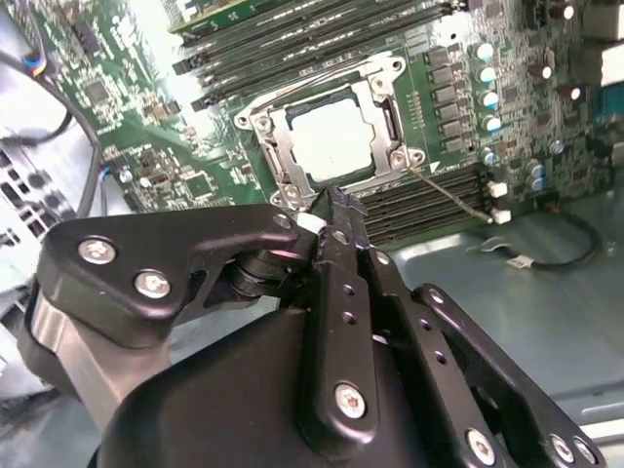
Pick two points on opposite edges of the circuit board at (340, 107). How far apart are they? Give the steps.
Real span ≈ 30.0 cm
Opposite edges: (81, 107), (591, 107)
Apparent span = 591 − 81 = 510 px
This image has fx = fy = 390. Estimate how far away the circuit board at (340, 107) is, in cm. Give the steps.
Distance from the camera = focal length × real span / apparent span = 390 × 30.0 / 510 = 22.9 cm
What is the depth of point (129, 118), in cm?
23.2
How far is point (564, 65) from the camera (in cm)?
21.1
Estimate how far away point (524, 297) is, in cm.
20.8
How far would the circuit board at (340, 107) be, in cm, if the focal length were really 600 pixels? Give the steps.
Distance from the camera = focal length × real span / apparent span = 600 × 30.0 / 510 = 35.3 cm
